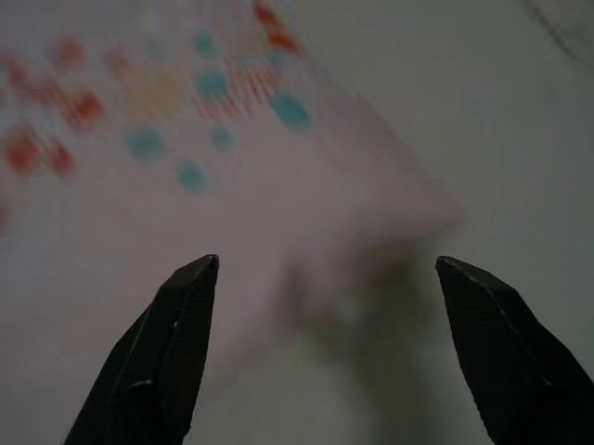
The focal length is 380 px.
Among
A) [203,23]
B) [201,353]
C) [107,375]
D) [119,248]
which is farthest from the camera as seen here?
[203,23]

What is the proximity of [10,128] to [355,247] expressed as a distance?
0.253 m

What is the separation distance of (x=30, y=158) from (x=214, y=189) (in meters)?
0.128

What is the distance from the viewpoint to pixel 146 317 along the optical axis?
78mm

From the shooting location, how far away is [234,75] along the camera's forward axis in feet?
0.941

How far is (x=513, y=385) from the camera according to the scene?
0.244ft

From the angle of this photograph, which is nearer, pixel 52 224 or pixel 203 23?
pixel 52 224

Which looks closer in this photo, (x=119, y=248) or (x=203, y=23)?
(x=119, y=248)

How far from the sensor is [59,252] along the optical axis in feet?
0.730

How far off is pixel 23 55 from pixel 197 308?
0.318 meters

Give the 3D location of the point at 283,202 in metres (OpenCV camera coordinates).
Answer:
(-0.009, -0.010, 0.242)

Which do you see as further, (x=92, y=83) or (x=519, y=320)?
(x=92, y=83)

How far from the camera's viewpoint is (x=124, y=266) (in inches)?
8.56

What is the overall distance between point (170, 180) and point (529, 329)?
21.3 centimetres

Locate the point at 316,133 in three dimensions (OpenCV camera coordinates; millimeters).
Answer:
(14, -60, 268)

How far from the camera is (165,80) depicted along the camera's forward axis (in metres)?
0.279

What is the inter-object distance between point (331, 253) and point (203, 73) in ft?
0.547

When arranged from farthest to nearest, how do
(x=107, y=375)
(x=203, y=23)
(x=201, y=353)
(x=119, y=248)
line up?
(x=203, y=23)
(x=119, y=248)
(x=201, y=353)
(x=107, y=375)

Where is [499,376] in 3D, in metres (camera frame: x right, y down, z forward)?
(0.043, 0.033, 0.079)

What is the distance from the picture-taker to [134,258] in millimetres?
219

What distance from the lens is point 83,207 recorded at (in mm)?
233

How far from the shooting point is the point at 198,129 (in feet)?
0.844

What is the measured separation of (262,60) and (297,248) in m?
0.158
